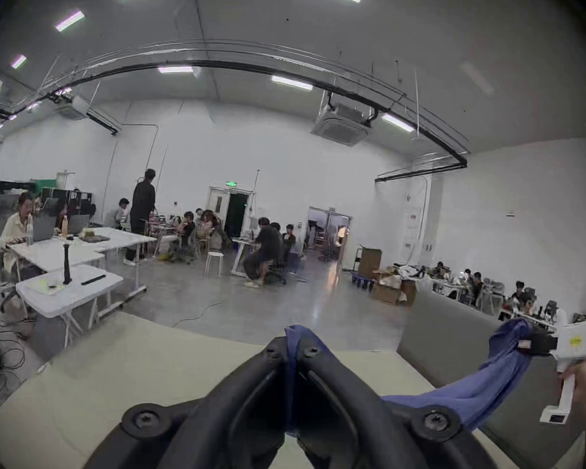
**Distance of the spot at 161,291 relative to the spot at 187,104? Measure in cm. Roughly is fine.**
That's roughly 700 cm.

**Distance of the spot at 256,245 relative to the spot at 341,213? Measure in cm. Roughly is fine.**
That's roughly 433 cm.

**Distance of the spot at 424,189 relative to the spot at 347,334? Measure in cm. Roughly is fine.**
That's roughly 692 cm.

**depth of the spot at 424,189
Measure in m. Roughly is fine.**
The camera is 6.81 m from the spot at 424,189.

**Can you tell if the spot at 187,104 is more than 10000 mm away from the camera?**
no

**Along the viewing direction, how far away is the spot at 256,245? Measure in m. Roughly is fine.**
Its depth is about 3.86 m.

